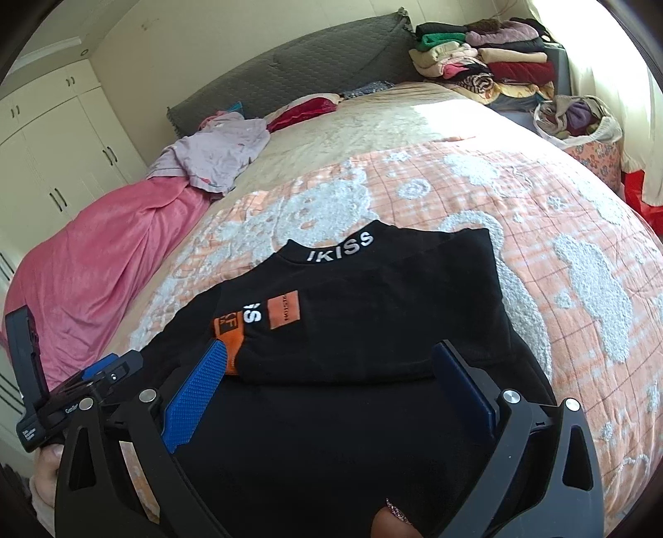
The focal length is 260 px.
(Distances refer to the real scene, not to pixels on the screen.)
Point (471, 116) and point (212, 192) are 34.7 inches apart.
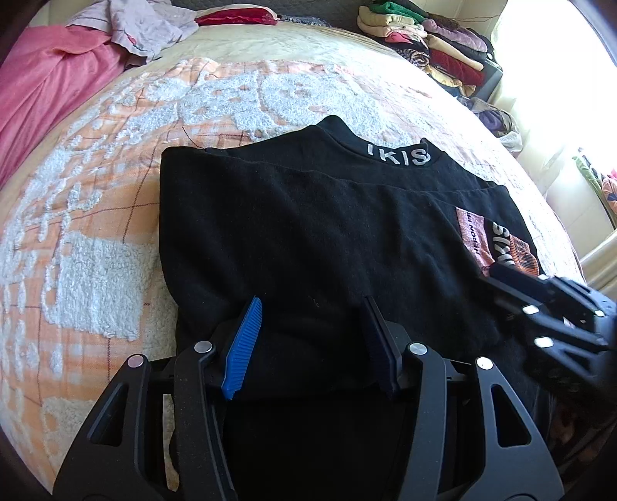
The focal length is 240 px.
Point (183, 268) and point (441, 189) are 9.3 inches apart.
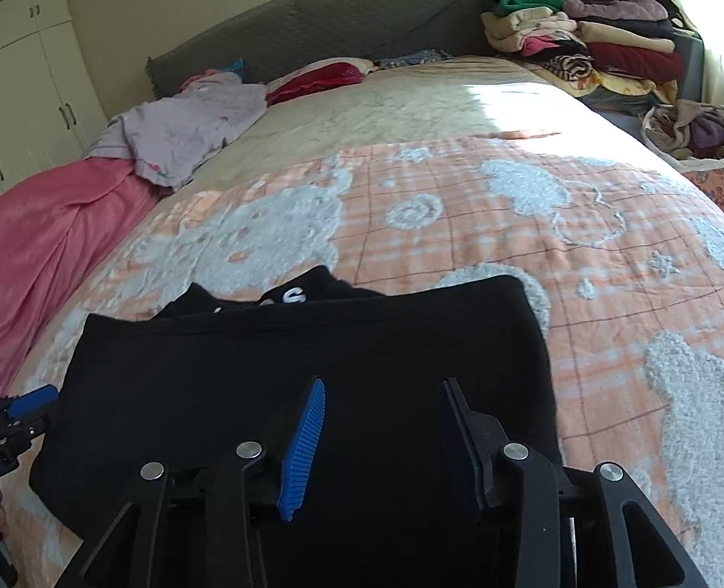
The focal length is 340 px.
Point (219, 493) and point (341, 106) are 38.9 inches apart.
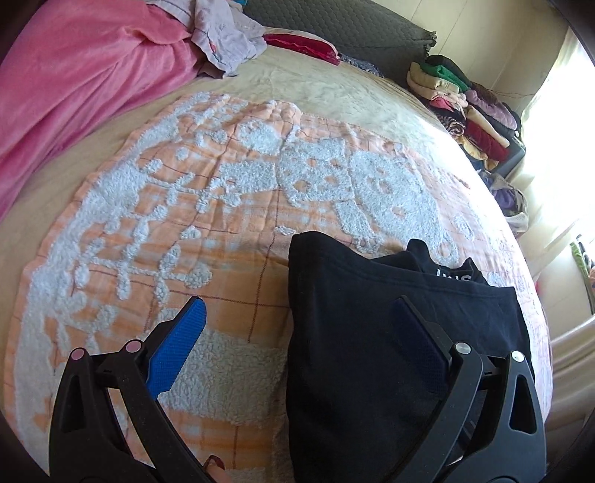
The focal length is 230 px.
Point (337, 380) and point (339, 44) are 74.8 inches apart.
